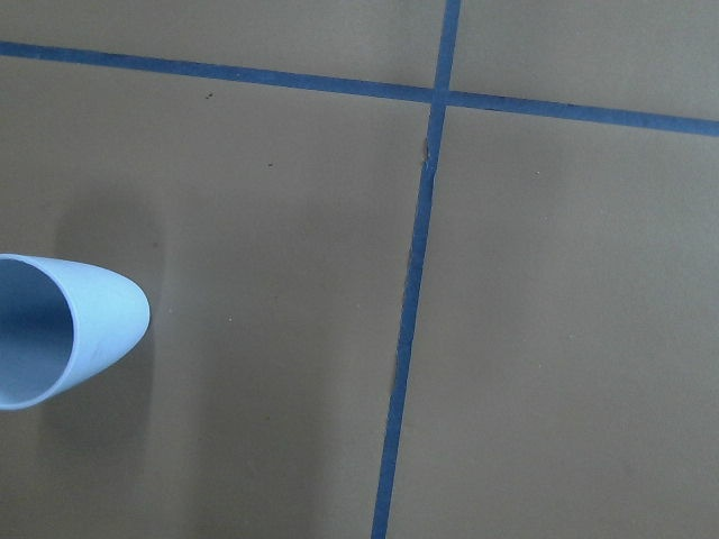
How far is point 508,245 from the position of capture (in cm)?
34.8

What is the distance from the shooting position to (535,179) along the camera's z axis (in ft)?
1.137

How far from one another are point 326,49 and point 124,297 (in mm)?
210

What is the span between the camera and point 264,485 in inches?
14.08

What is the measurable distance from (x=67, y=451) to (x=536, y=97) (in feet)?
1.331

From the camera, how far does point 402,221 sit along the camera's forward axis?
352 mm

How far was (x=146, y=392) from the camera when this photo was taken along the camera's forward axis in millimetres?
362

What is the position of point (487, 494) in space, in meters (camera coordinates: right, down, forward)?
(0.085, 0.153, 0.349)

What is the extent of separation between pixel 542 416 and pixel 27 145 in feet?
1.321

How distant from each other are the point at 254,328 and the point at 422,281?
12.0 centimetres

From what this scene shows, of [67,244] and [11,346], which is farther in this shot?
[67,244]

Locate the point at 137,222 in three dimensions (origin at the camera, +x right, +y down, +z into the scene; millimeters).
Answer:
(-156, -31, 362)

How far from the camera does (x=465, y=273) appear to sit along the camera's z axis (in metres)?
0.349

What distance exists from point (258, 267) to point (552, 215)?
201 mm

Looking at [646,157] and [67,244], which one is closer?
[646,157]

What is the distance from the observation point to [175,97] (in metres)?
0.360

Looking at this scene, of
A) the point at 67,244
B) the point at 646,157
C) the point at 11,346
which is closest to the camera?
the point at 11,346

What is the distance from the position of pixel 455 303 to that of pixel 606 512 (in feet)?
0.562

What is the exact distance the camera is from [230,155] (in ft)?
1.175

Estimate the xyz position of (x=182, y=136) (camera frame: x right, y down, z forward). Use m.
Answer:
(-0.124, -0.091, 0.360)

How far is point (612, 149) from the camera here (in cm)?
34.4

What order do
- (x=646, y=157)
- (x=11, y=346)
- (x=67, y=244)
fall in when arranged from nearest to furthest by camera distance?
1. (x=11, y=346)
2. (x=646, y=157)
3. (x=67, y=244)
